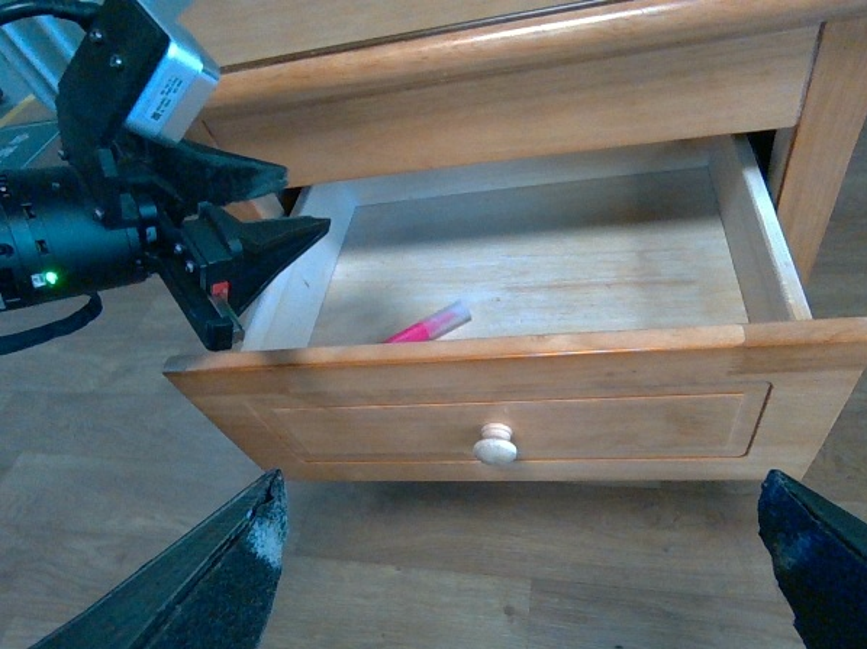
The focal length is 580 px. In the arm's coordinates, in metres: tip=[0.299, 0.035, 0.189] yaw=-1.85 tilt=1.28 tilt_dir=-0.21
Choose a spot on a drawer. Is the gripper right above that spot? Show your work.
Drawer: at (580, 426)
Spot straight below the gripper: below the image
Gap right in the image ≈ 0.017 m
Gap up in the image ≈ 0.138 m
Image right, in the arm's axes = (cos(yaw), sin(yaw)) = (cos(-1.85), sin(-1.85)) = (-0.276, -0.961)
Image up, in the arm's axes = (-sin(yaw), cos(yaw)) = (0.961, -0.276)
Move = gap right · image right + gap up · image up = 0.017 · (-0.276, -0.961) + 0.138 · (0.961, -0.276) = (0.128, -0.054) m
New position = tip + move = (0.299, 0.035) + (0.128, -0.054) = (0.427, -0.019) m
Distance to move = √(0.128² + (-0.054)²) = 0.139 m
Lined up (within 0.02 m)? 0.139 ≥ 0.02, so no
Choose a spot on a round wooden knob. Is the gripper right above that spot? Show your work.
Round wooden knob: at (496, 448)
Spot straight below the gripper: below the image
Gap right in the image ≈ -0.031 m
Gap up in the image ≈ 0.127 m
Image right, in the arm's axes = (cos(yaw), sin(yaw)) = (cos(-1.85), sin(-1.85)) = (-0.276, -0.961)
Image up, in the arm's axes = (-sin(yaw), cos(yaw)) = (0.961, -0.276)
Move = gap right · image right + gap up · image up = -0.031 · (-0.276, -0.961) + 0.127 · (0.961, -0.276) = (0.131, -0.005) m
New position = tip + move = (0.299, 0.035) + (0.131, -0.005) = (0.430, 0.030) m
Distance to move = √(0.131² + (-0.005)²) = 0.131 m
Lined up (within 0.02 m)? 0.131 ≥ 0.02, so no
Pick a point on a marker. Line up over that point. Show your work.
Marker: at (424, 326)
Spot straight below the gripper: below the image
Gap right in the image ≈ -0.088 m
Gap up in the image ≈ 0.265 m
Image right, in the arm's axes = (cos(yaw), sin(yaw)) = (cos(-1.85), sin(-1.85)) = (-0.276, -0.961)
Image up, in the arm's axes = (-sin(yaw), cos(yaw)) = (0.961, -0.276)
Move = gap right · image right + gap up · image up = -0.088 · (-0.276, -0.961) + 0.265 · (0.961, -0.276) = (0.279, 0.011) m
New position = tip + move = (0.299, 0.035) + (0.279, 0.011) = (0.578, 0.046) m
Distance to move = √(0.279² + 0.011²) = 0.279 m
Already lined up (within 0.02 m)? 0.279 ≥ 0.02, so no
